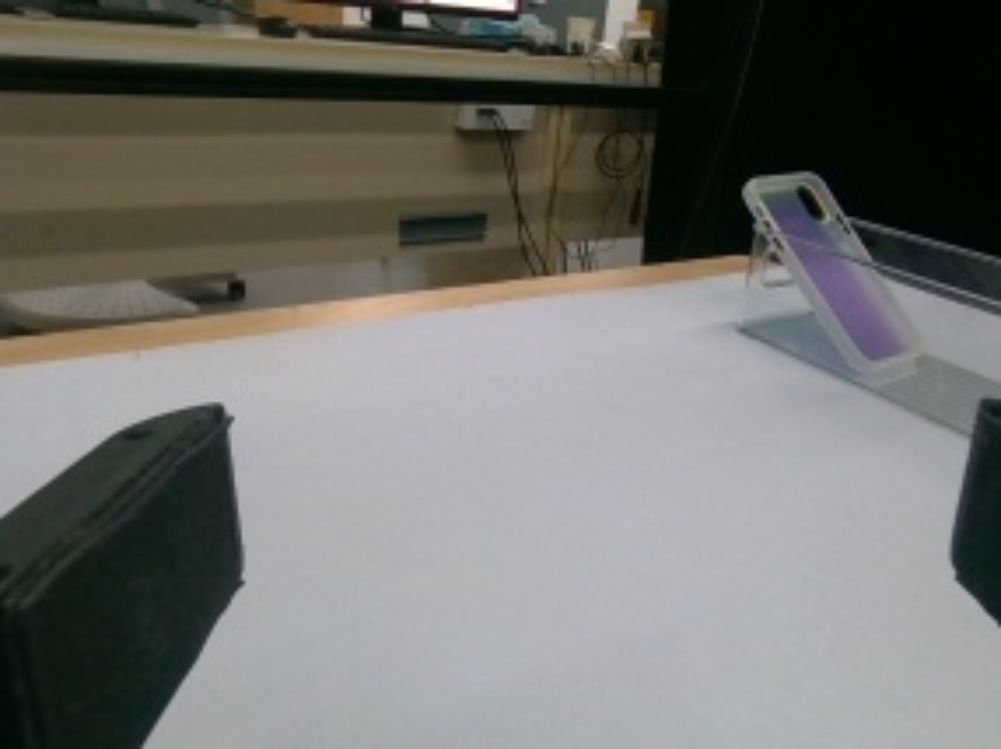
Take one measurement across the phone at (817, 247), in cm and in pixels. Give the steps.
Actual size ≈ 15.7 cm
Edges: (770, 175), (901, 374)
Size in pixels = √((901 − 770)² + (374 − 175)²) = 238 px
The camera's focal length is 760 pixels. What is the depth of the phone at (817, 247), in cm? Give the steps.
Depth = focal length × actual size / size in pixels = 760 × 15.7 / 238 = 50.1 cm
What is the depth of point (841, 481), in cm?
34.4
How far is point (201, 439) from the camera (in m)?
0.080
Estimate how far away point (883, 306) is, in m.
0.466
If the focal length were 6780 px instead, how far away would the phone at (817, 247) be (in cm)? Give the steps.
Depth = focal length × actual size / size in pixels = 6780 × 15.7 / 238 = 447.3 cm
